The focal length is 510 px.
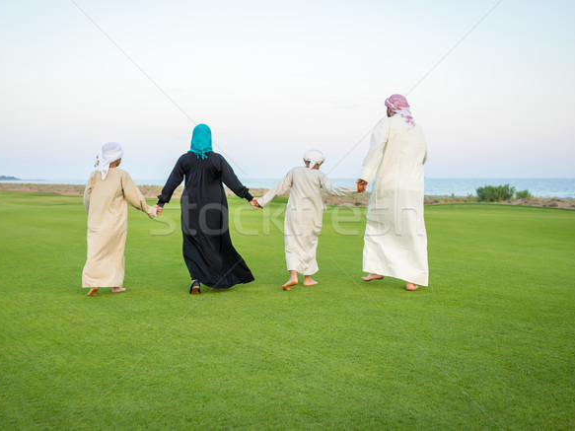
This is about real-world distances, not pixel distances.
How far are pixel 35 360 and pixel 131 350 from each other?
0.70 meters

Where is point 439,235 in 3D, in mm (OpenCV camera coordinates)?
(3912, 508, 13199)

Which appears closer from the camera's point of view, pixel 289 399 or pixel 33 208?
pixel 289 399

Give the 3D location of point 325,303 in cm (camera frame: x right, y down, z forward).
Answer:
(44, 100, 586)

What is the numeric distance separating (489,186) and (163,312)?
30.0m

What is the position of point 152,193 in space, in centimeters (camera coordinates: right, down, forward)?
(-1072, -172, 4059)

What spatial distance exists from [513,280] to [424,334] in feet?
10.6

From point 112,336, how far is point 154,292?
6.48 ft

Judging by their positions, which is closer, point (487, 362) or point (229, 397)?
point (229, 397)

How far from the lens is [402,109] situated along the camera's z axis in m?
7.09

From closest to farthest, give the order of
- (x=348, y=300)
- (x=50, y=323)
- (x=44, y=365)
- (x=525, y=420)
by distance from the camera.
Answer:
1. (x=525, y=420)
2. (x=44, y=365)
3. (x=50, y=323)
4. (x=348, y=300)

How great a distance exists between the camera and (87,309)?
18.1 feet

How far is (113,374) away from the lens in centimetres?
363

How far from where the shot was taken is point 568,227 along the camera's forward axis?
1412 centimetres

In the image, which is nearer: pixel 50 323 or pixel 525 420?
pixel 525 420

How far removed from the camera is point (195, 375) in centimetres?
362

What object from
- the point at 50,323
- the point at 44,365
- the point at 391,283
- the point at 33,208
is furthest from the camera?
the point at 33,208

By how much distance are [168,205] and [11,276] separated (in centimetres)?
1669

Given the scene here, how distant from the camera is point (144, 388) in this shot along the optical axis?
3.40 meters

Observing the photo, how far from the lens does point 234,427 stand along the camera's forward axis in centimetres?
290

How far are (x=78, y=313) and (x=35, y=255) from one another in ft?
14.5

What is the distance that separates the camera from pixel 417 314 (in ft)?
17.5

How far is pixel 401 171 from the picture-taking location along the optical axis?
277 inches
